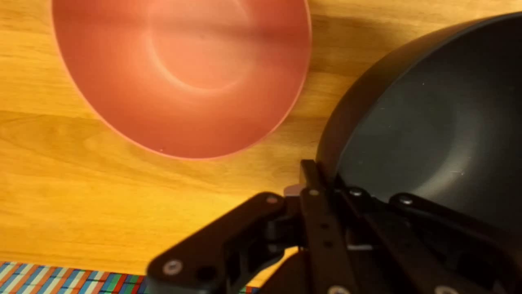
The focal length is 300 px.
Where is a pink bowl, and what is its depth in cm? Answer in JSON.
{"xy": [204, 82], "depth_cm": 27.5}
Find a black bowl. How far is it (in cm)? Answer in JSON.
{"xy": [419, 121], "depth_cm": 18.9}
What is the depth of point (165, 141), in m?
0.249
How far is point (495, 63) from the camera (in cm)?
16.0
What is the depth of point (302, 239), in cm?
10.2
